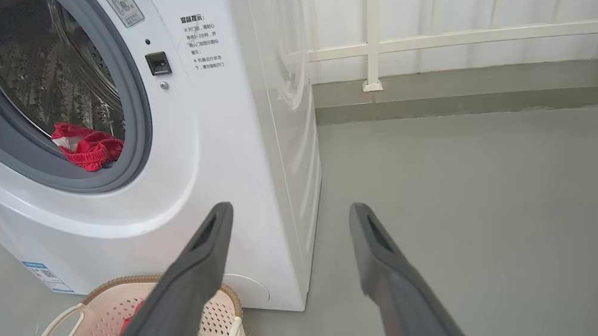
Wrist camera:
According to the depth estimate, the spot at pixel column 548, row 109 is 1085 mm from the camera.
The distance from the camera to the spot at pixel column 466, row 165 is 894 mm.
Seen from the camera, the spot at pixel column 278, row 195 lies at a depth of 388 mm.
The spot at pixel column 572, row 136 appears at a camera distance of 937 mm.
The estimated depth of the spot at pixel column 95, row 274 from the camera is 560 mm.
